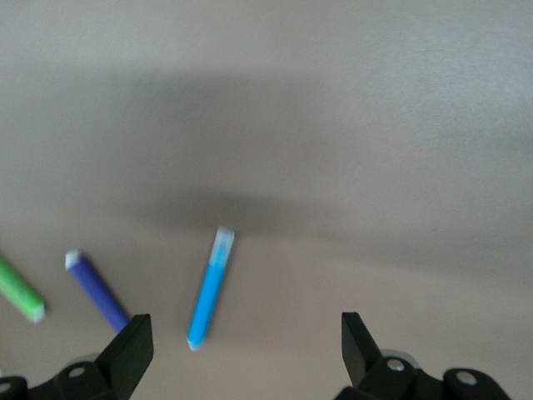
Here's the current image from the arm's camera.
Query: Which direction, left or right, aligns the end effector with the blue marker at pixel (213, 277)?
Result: I'm going with left.
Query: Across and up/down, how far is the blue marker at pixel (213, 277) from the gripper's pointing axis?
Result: The gripper should go 3.6 cm to the left and 2.1 cm down.
